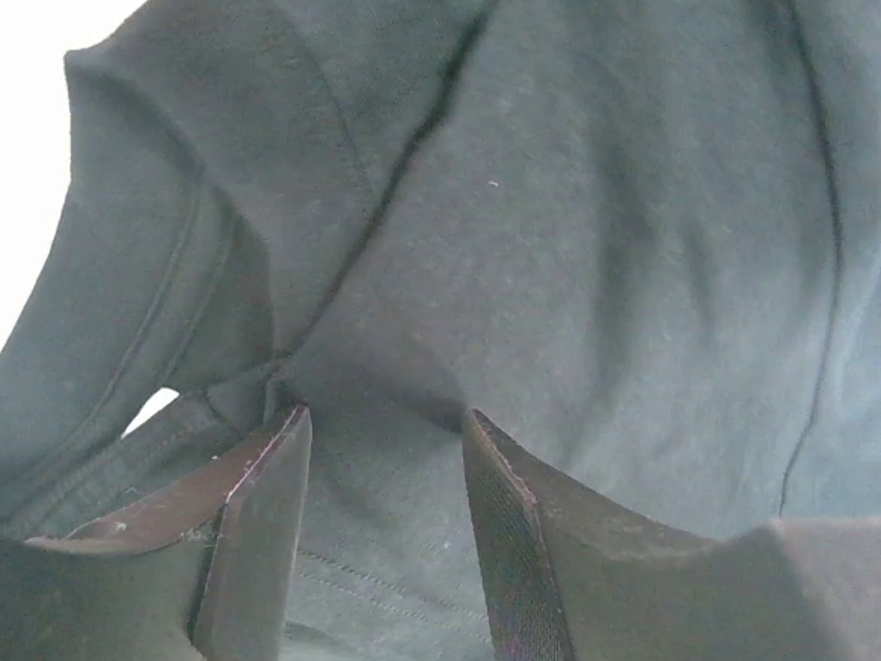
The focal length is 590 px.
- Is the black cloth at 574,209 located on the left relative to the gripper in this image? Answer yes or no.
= No
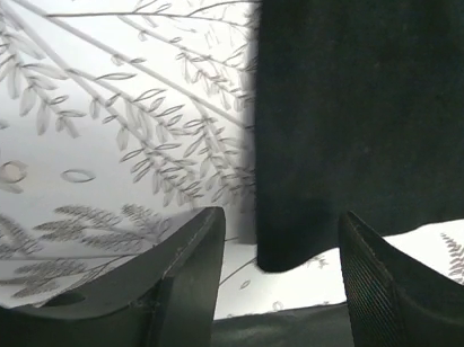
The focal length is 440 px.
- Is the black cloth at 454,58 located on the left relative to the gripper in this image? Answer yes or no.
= No
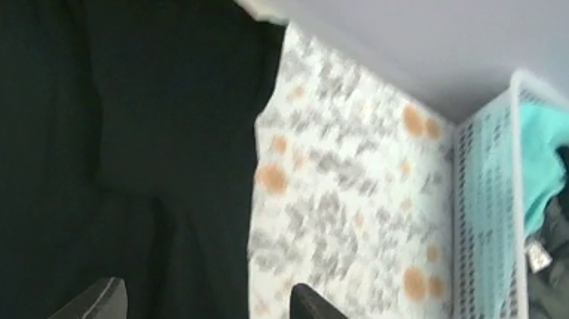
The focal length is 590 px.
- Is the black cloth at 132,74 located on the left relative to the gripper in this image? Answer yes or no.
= Yes
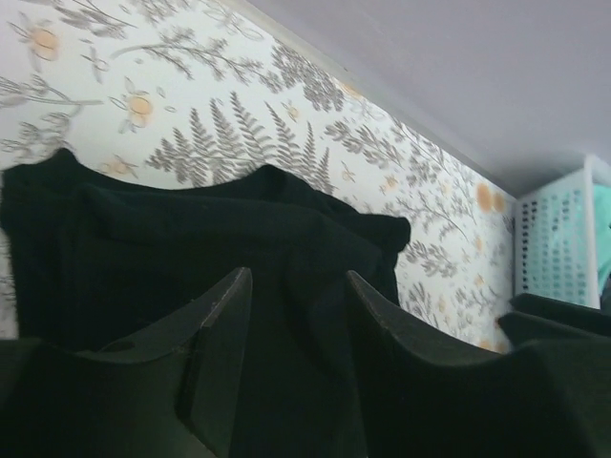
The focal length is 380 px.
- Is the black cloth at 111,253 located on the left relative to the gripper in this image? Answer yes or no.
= Yes
